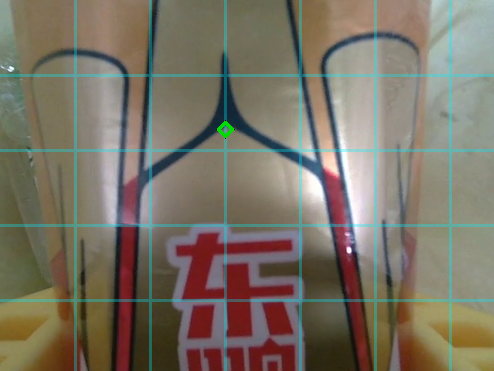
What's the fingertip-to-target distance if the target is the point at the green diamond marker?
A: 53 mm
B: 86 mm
A: 53 mm
